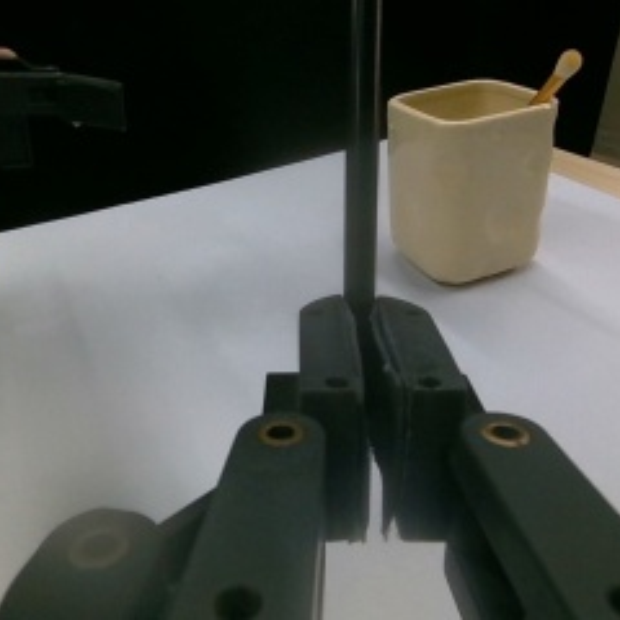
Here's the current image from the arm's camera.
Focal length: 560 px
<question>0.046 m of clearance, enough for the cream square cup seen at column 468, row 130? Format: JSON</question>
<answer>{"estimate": false}</answer>
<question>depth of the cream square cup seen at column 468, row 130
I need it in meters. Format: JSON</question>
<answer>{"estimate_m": 0.308}</answer>
